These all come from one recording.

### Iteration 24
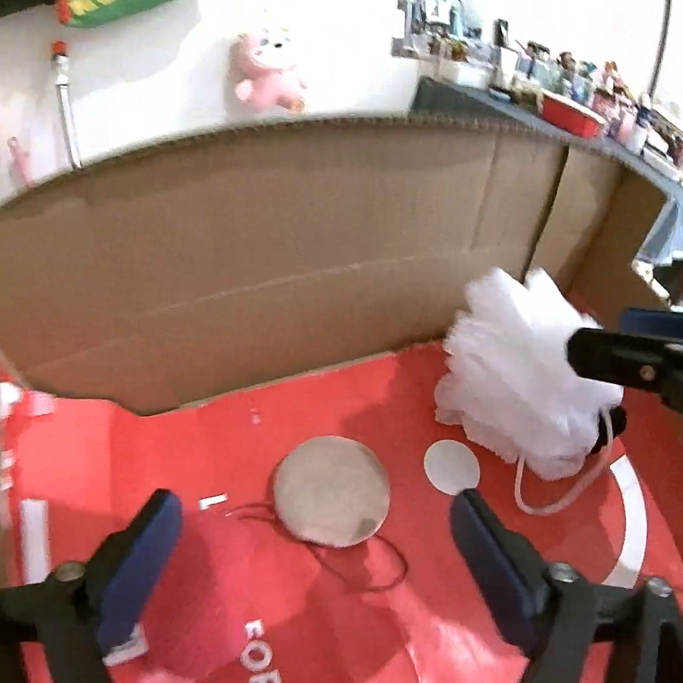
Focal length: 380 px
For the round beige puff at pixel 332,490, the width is 2.2 inches.

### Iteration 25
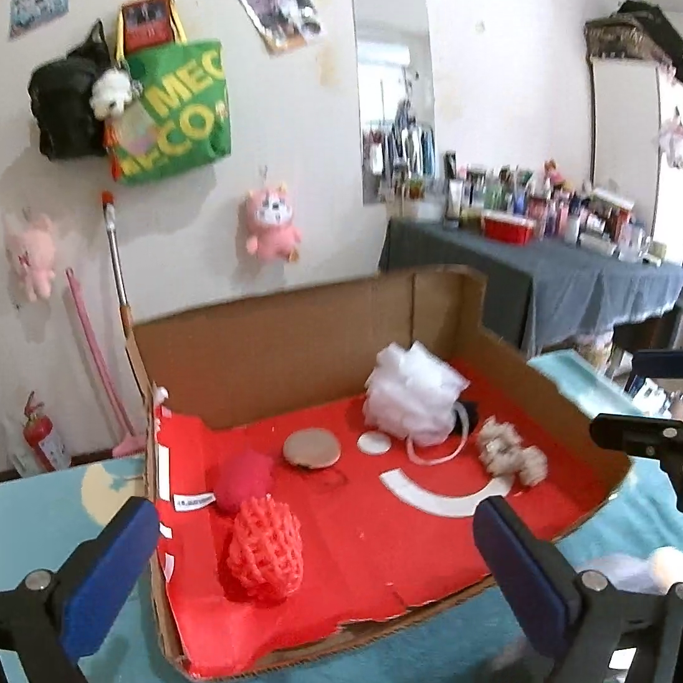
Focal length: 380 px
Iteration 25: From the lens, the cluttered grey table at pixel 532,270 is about 29.4 inches away.
